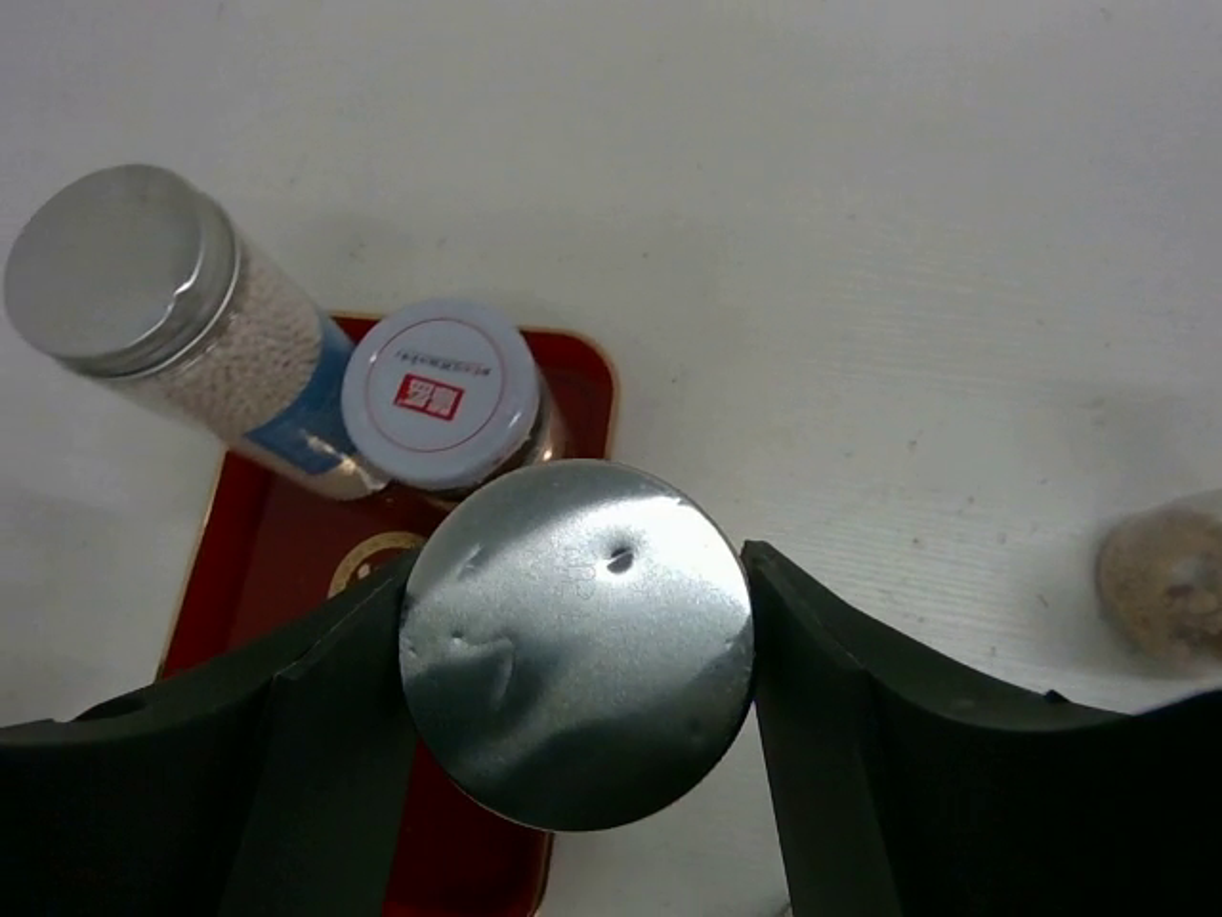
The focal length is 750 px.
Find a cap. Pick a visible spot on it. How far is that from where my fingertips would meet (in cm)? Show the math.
Where the fingertips would meet: pixel (589, 562), depth ≈ 14.9 cm
Cap: pixel (443, 377), depth ≈ 23.3 cm
Ahead = object depth - fingertip depth = 23.3 - 14.9 = 8.4 cm
Right of the fingertips ≈ -4.8 cm
Down from the fingertips ≈ -4.6 cm
Total distance = sqrt(ahead^2 + right^2 + down^2) = sqrt(8.4^2 + (-4.8)^2 + (-4.6)^2) = 10.7 cm
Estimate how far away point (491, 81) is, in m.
0.392
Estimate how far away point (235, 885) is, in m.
0.072
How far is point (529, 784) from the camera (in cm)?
11.1
